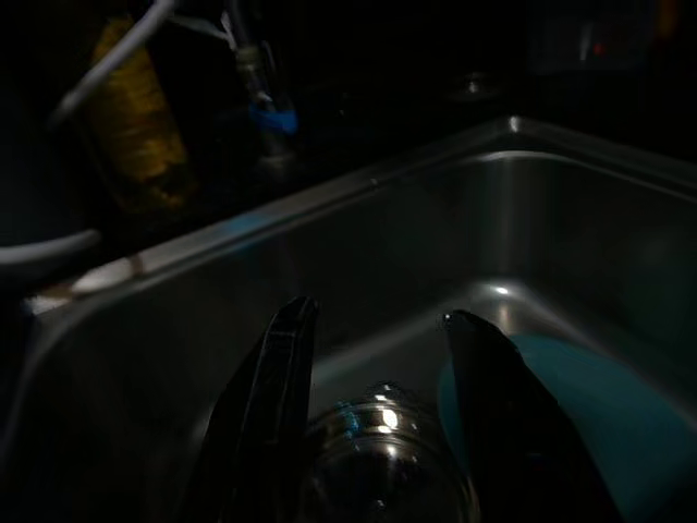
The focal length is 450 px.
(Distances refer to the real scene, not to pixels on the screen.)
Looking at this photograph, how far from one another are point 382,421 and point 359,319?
0.373ft

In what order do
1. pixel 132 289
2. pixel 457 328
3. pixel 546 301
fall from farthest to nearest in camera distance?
1. pixel 546 301
2. pixel 132 289
3. pixel 457 328

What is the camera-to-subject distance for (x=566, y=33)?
501 mm

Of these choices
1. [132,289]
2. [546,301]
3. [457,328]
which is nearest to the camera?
[457,328]

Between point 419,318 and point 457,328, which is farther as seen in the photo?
point 419,318

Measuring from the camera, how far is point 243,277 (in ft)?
1.317

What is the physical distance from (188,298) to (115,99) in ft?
0.584

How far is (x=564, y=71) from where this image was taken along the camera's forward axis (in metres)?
0.523

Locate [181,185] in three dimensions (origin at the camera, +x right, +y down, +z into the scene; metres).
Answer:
(-0.166, -0.070, 0.424)

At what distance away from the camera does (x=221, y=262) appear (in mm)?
387

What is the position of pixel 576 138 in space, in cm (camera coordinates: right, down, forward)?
(21.5, -11.4, 42.0)

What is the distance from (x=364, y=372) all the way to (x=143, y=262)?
24.6 cm

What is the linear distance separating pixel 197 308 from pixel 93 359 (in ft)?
0.293

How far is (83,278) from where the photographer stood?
36.0cm

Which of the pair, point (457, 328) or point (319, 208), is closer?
point (457, 328)

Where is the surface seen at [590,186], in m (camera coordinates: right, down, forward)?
(0.217, -0.065, 0.400)

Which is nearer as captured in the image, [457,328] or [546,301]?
[457,328]

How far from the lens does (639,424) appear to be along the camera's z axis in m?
0.386

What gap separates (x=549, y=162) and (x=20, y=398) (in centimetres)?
47.3

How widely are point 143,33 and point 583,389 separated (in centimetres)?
47.5

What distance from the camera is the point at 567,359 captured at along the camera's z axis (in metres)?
0.439

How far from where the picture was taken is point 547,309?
0.484 m

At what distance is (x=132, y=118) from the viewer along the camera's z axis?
38.1cm
